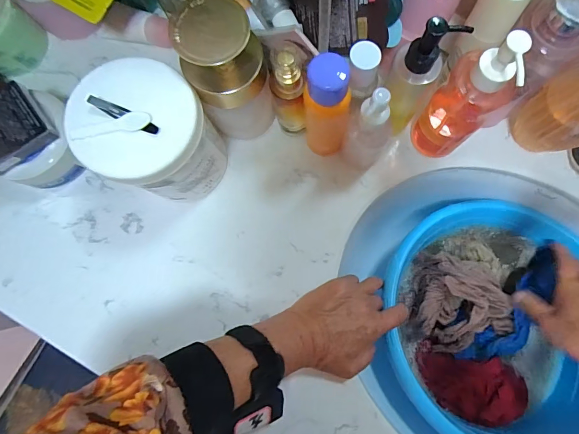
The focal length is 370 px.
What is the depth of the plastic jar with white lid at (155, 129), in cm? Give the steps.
Endpoints: (65, 134), (220, 134)
Real span ≈ 15.7 cm
Apparent span = 220 − 65 = 155 px
Depth = focal length × real span / apparent span = 370 × 15.7 / 155 = 37.5 cm
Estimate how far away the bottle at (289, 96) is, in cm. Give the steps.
Endpoints: (287, 48), (287, 133)
Real span ≈ 8.8 cm
Apparent span = 133 − 48 = 85 px
Depth = focal length × real span / apparent span = 370 × 8.8 / 85 = 38.3 cm
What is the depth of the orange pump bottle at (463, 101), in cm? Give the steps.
Endpoints: (411, 142), (531, 39)
Real span ≈ 15.7 cm
Apparent span = √((531 − 411)² + (142 − 39)²) = 158 px
Depth = focal length × real span / apparent span = 370 × 15.7 / 158 = 36.8 cm
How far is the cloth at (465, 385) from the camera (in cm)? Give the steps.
Endpoints: (418, 372), (528, 394)
Real span ≈ 15.0 cm
Apparent span = √((528 − 418)² + (394 − 372)²) = 112 px
Depth = focal length × real span / apparent span = 370 × 15.0 / 112 = 49.6 cm
